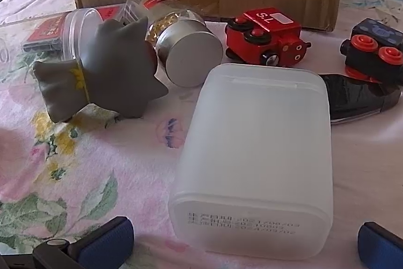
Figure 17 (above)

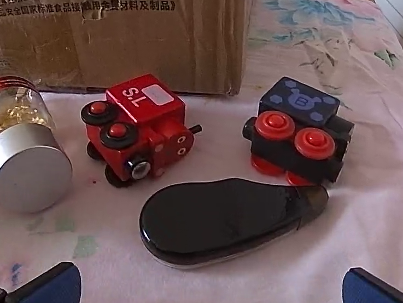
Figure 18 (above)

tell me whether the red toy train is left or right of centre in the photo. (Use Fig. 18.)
Left
